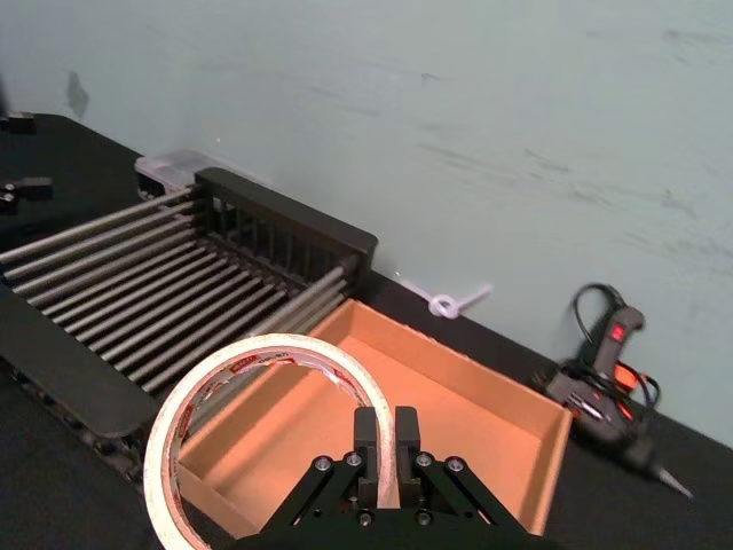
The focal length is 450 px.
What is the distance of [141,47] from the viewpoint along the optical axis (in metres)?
0.60

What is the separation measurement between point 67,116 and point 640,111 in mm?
882

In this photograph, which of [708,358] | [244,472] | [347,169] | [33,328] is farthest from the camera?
[347,169]

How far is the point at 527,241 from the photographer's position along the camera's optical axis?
40.4 centimetres

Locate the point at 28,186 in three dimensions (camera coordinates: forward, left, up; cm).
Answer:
(34.0, 26.0, 7.3)

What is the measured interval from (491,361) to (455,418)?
8.5 cm

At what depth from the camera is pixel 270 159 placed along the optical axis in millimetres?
549

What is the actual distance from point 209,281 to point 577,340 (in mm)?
356

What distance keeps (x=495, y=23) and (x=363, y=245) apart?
0.667 feet

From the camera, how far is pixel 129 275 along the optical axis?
0.43m

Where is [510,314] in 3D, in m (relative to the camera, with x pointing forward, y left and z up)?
(0.446, -0.139, -0.032)

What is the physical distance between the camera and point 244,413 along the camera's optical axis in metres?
0.31

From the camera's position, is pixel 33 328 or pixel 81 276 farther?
pixel 81 276

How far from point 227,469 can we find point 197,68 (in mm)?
483

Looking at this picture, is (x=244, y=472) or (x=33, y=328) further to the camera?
(x=244, y=472)

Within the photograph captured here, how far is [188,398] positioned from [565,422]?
0.884 ft

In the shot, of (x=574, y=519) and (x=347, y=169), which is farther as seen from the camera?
(x=347, y=169)

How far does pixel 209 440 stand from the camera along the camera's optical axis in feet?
0.93

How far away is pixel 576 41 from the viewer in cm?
32.2

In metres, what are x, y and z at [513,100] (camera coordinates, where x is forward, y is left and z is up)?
(0.363, -0.117, 0.147)

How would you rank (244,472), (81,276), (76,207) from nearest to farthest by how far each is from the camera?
(244,472), (81,276), (76,207)

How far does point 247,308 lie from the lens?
1.402 feet

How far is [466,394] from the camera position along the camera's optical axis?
0.38 meters
